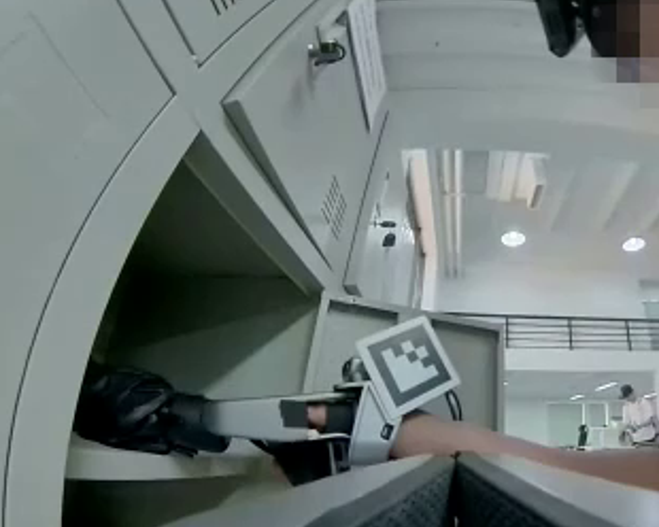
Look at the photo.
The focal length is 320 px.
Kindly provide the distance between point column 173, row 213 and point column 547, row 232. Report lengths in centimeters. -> 561.1cm
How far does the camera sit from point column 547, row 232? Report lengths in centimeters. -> 452.4cm
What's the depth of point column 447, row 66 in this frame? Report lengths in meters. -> 1.519m
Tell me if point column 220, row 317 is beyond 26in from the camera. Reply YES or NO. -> NO
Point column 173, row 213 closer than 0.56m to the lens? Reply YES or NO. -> YES
